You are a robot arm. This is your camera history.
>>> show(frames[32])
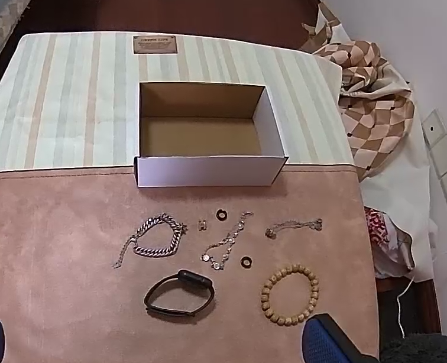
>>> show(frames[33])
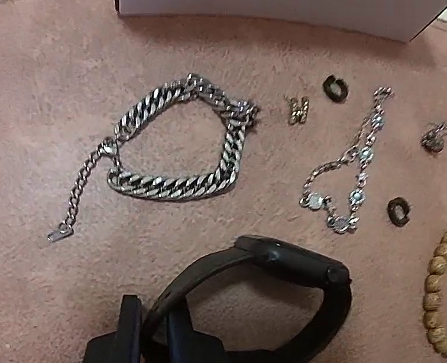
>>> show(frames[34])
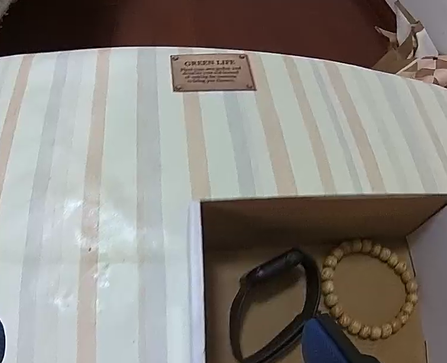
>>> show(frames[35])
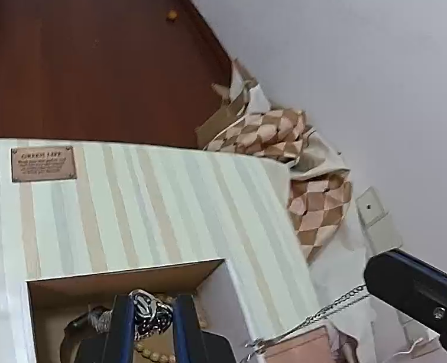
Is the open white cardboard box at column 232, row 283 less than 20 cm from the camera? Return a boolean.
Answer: false
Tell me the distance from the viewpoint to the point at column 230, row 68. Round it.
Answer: about 147 cm
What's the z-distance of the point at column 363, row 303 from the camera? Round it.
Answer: about 78 cm
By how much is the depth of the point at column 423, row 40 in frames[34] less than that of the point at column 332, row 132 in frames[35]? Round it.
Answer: 21 cm
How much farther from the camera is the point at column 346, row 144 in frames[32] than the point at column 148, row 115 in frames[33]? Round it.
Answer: 41 cm
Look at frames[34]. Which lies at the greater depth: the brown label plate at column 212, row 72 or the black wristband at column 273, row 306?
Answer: the brown label plate
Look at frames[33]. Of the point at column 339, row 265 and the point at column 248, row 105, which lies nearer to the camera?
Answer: the point at column 339, row 265
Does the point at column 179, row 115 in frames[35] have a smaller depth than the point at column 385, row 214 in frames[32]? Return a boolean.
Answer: false
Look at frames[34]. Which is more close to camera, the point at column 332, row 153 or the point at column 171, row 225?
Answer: the point at column 171, row 225
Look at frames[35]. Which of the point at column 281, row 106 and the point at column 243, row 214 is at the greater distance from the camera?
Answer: the point at column 281, row 106
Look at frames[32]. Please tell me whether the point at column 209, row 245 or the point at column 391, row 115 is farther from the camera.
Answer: the point at column 391, row 115
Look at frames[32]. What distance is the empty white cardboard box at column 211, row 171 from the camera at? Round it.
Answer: about 44 cm
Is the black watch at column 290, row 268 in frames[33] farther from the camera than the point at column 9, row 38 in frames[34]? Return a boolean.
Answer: false
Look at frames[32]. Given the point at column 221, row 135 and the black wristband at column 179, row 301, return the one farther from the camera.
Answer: the point at column 221, row 135
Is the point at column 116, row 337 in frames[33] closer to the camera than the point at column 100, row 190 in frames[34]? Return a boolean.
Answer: true
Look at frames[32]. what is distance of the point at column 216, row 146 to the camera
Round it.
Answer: about 50 cm
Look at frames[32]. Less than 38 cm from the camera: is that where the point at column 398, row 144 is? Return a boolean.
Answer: false
